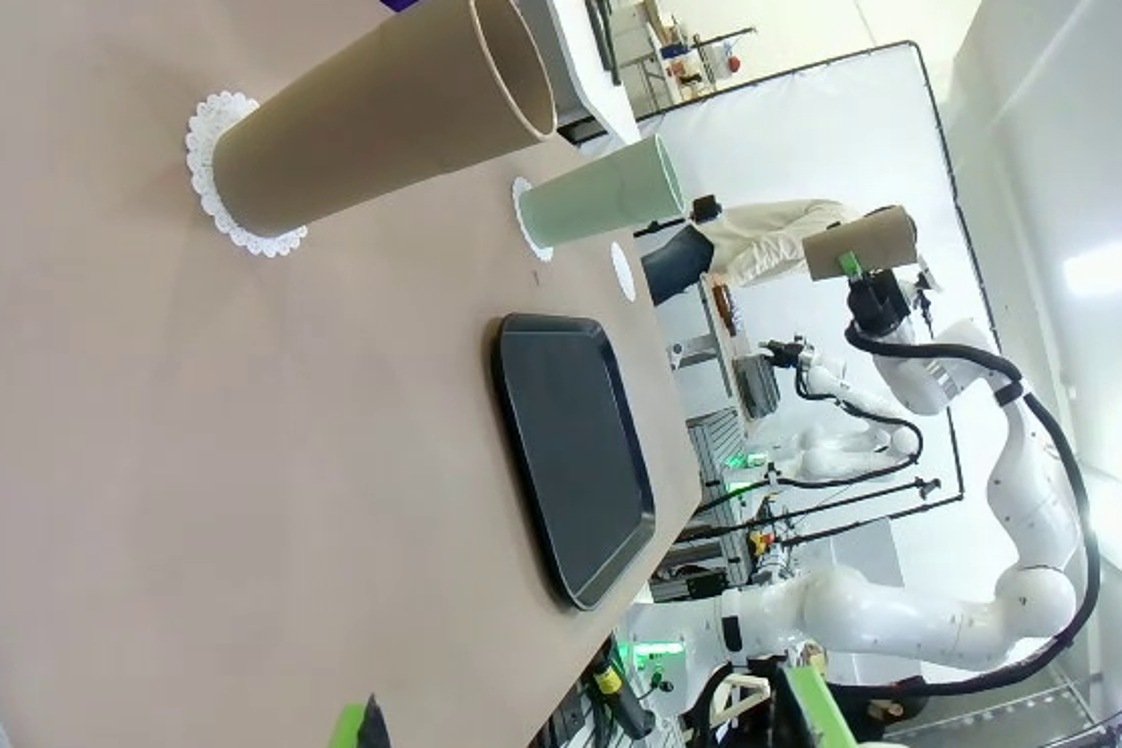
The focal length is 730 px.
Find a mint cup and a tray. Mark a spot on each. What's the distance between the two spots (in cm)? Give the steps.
Mint cup: pixel (606, 196), depth ≈ 70.0 cm
Tray: pixel (572, 455), depth ≈ 70.1 cm
Offset in the image plane ≈ 25.9 cm
Depth offset = 70.1 − 70.0 = 0.1 cm
Total distance = √(offset in the image plane² + depth offset²) = √(25.9² + 0.1²) = 25.9 cm
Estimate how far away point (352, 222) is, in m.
0.425
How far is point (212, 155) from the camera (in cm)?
30.6
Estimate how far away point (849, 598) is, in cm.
98.3
